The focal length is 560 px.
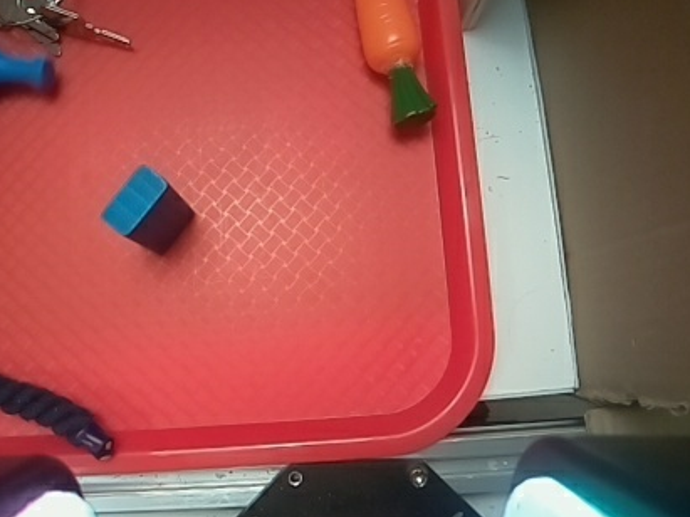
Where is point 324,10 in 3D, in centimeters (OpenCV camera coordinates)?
(-1.1, -13.8, 31.2)

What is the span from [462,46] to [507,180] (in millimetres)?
74

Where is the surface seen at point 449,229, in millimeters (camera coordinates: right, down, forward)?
(54, -15, 295)

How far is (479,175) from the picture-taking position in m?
0.30

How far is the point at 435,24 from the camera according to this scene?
0.994 ft

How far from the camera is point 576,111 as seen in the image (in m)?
0.28

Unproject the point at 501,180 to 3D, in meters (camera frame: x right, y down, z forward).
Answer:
(0.083, -0.041, 0.305)

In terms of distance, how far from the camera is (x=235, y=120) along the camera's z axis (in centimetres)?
29.9

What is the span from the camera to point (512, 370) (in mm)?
292

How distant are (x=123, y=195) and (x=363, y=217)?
0.12m

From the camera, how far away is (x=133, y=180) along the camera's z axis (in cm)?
24.1

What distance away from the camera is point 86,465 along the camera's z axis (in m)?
0.26

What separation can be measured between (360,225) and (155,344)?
124mm

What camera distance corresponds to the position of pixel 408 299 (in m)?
0.29

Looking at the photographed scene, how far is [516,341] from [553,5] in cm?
17.0

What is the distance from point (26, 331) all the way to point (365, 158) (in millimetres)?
204

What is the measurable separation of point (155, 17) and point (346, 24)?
0.352 ft

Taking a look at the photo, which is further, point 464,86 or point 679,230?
point 464,86

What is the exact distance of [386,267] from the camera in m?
0.29

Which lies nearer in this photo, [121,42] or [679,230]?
[679,230]
